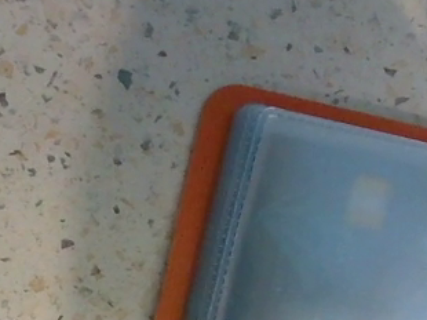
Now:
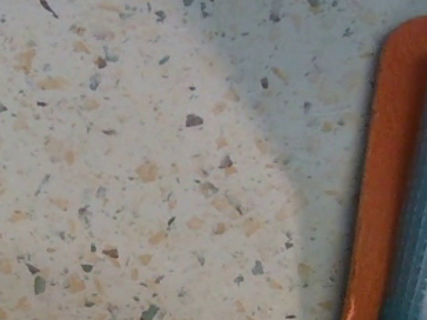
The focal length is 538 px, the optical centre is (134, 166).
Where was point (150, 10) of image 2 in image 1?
[24, 168]
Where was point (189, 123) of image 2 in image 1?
[64, 246]
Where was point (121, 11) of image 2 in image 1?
[3, 172]
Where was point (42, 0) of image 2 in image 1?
out of view
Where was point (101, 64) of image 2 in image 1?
out of view
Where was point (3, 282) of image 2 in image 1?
out of view
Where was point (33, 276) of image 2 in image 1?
out of view
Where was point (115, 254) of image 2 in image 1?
out of view
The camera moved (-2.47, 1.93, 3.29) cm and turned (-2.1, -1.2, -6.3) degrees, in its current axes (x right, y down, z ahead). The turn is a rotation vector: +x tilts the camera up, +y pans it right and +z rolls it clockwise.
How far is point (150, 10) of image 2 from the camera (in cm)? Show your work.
Same point in image 1: (24, 168)
Lens distortion: small
With the camera's turn undone = (24, 168) rotated by (2.1, 1.2, 6.3) degrees = (37, 137)
Parallax in y = 137 - 10 = 127 px
Pixels from centre = 137 - 166 = -29 px
Depth = (focal length * move down - pixels from centre * move ahead) / parallax = (538 * 1.93 - (-29) * 3.29) / 127 = (1038.34 - (-95.41)) / 127 = 1133.75 / 127 = 8.9 cm
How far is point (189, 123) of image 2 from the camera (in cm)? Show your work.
Same point in image 1: (64, 246)
Lens distortion: small
With the camera's turn undone = (64, 246) rotated by (2.1, 1.2, 6.3) degrees = (68, 218)
Parallax in x = 68 - 189 = -121 px
Pixels from centre = 68 - 134 = -66 px
Depth = (focal length * move right - pixels from centre * move ahead) / parallax = (538 * (-2.47) - (-66) * 3.29) / (-121) = (-1328.86 - (-217.14)) / (-121) = -1111.72 / (-121) = 9.2 cm
